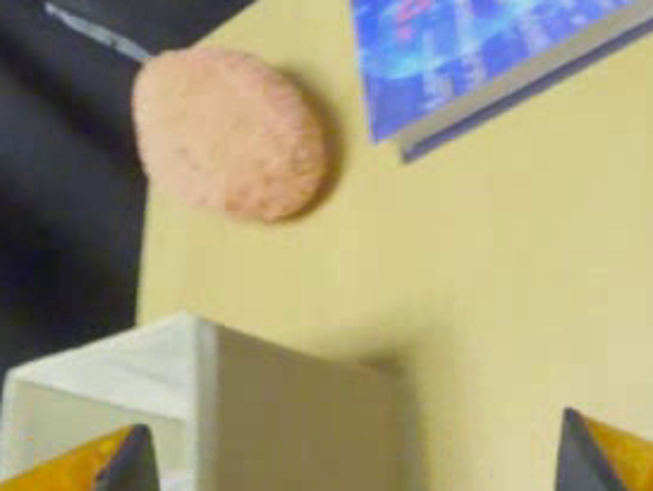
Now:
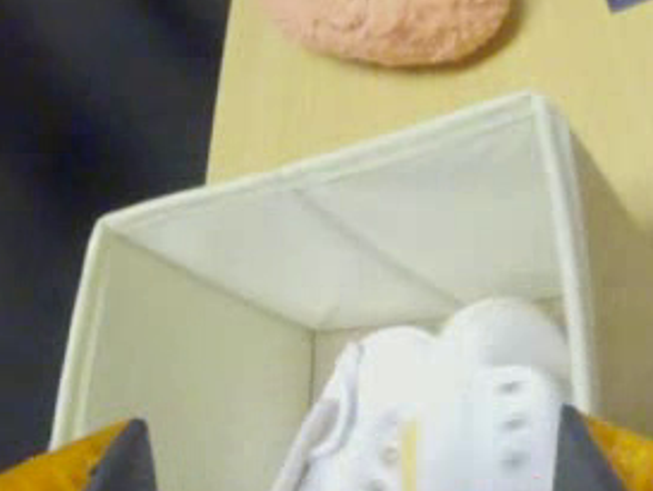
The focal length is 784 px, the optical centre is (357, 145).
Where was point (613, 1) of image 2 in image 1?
[403, 155]
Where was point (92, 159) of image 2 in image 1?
[73, 283]
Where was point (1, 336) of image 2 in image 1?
hidden
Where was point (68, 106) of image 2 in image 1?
[47, 243]
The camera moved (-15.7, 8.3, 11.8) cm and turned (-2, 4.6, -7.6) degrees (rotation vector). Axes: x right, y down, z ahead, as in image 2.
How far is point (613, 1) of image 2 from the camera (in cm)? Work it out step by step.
Same point in image 1: (403, 155)
Lens distortion: too large to triangulate
Estimated depth: about 42.7 cm
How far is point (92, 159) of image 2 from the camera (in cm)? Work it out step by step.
Same point in image 1: (73, 283)
Lens distortion: too large to triangulate
Estimated depth: about 65.7 cm
